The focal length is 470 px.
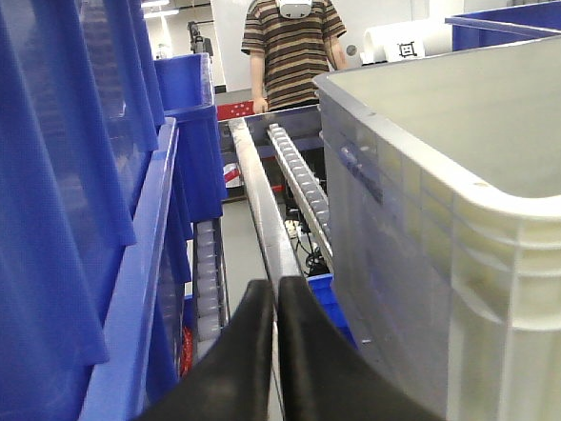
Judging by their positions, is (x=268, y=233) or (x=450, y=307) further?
(x=268, y=233)

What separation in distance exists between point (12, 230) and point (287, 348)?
0.130 meters

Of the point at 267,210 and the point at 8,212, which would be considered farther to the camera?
the point at 267,210

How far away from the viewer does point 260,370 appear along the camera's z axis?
7.9 centimetres

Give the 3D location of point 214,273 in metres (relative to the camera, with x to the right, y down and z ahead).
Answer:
(-0.082, 0.079, 0.591)

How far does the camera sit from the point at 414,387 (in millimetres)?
305

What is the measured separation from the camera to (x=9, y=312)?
172 mm

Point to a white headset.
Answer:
[294, 7]

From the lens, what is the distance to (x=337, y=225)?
0.432 metres

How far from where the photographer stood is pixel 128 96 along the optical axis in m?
0.424

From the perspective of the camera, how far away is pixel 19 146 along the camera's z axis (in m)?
0.175

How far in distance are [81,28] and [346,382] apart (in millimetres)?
261

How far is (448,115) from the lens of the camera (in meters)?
0.450

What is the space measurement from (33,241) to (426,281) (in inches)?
7.24

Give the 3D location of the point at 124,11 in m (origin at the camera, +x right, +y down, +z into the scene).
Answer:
(-0.141, -0.180, 0.419)

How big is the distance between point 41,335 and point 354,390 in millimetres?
159

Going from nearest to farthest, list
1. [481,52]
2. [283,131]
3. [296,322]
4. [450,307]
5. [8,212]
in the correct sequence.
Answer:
[296,322] → [8,212] → [450,307] → [481,52] → [283,131]

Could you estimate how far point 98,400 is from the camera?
19.8 centimetres
